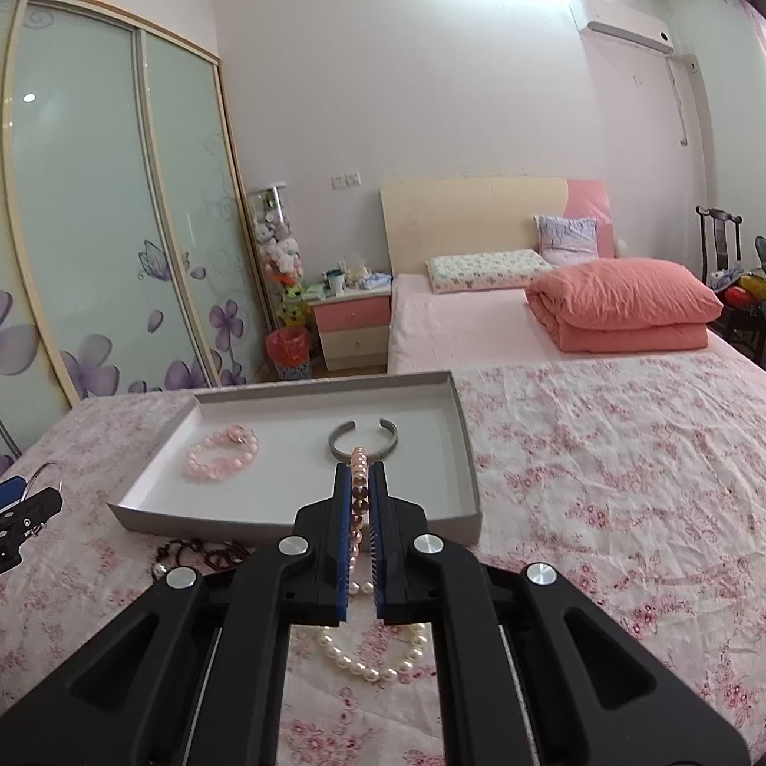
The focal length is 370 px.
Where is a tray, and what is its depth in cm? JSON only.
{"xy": [254, 506], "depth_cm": 30.1}
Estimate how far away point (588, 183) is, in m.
1.712
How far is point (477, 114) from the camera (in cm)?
167.9
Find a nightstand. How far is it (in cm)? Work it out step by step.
Location: (352, 323)
Endpoints: (349, 289), (356, 367)
Apparent size = √((356 - 349)² + (367 - 289)²) = 78 px
Real size ≈ 46.5 cm
Depth = focal length × real size / apparent size = 370 × 46.5 / 78 = 220.6 cm
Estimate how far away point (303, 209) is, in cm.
211.0
